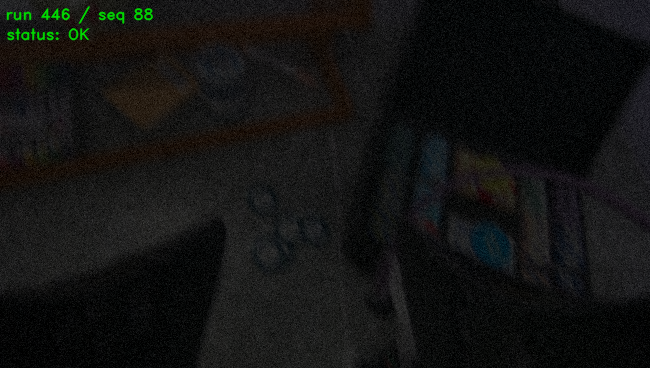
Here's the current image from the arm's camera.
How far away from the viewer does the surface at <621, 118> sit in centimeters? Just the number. 70.9
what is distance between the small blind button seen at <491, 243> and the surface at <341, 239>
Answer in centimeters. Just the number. 18.4
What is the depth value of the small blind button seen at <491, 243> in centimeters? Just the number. 39.9
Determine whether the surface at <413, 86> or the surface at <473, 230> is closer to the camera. surface at <473, 230>
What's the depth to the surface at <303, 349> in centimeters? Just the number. 37.8
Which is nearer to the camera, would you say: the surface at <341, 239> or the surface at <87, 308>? surface at <87, 308>
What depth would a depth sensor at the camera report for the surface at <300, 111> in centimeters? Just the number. 50.9
